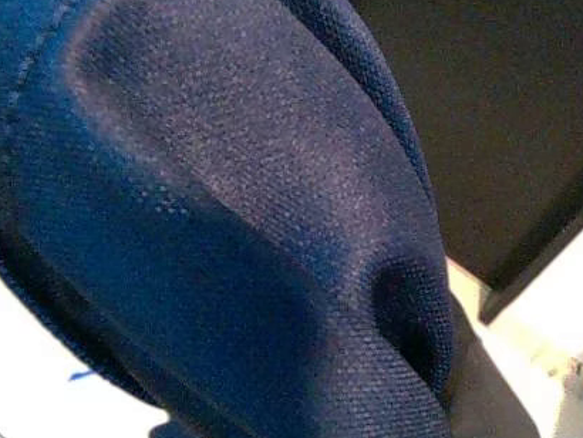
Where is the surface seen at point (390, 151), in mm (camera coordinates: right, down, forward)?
(13, -9, 73)

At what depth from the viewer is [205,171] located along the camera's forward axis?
64 mm

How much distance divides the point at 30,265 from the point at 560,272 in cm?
126.3

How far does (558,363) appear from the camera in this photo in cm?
125.1

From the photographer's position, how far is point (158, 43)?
6.5 centimetres

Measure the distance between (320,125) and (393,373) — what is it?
1.17 inches

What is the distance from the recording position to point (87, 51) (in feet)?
0.206

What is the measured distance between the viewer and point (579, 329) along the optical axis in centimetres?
120.2

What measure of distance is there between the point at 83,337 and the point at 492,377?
0.060 meters

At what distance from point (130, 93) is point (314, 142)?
0.021 m

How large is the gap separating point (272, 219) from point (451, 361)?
30 mm

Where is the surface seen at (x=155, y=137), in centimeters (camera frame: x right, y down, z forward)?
(-1.5, -0.9, 6.4)

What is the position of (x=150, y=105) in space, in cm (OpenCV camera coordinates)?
(-1.5, -1.2, 6.4)

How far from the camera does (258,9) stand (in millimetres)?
69

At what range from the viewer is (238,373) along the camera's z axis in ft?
0.200

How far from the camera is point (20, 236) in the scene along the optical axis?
2.72 inches

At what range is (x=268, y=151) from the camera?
0.066 m

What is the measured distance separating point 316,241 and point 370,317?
10mm
